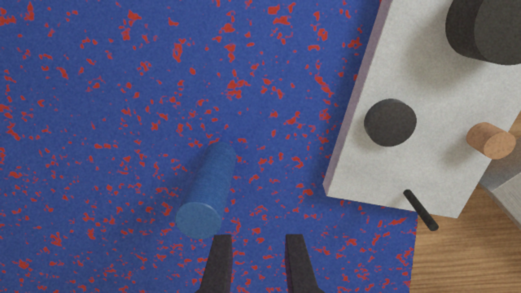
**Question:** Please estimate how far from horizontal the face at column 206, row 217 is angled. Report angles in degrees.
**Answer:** 0 deg

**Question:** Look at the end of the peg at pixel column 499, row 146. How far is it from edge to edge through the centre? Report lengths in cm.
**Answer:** 1.9 cm

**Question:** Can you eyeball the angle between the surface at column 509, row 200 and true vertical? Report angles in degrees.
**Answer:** 90 deg

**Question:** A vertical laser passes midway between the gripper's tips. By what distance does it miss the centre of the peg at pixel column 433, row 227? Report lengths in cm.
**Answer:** 11.3 cm

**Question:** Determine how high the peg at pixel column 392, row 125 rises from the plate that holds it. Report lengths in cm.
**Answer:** 0.9 cm

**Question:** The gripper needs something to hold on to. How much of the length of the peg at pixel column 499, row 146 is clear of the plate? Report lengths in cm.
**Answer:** 1.9 cm

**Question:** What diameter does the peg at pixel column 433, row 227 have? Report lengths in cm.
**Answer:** 0.6 cm

